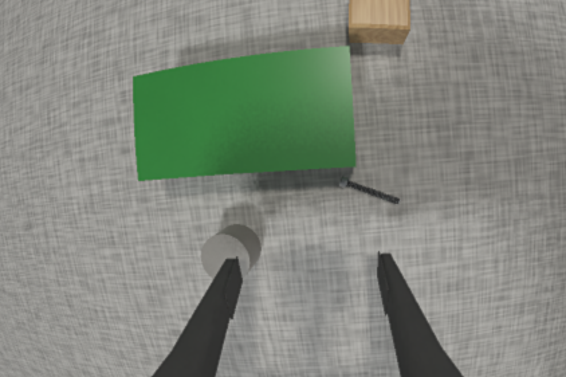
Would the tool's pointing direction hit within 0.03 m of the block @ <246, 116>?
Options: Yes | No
No
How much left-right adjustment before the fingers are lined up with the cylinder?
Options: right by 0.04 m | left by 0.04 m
left by 0.04 m
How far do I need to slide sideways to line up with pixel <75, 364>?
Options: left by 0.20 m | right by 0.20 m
left by 0.20 m
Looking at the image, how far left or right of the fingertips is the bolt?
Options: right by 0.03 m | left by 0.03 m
right by 0.03 m
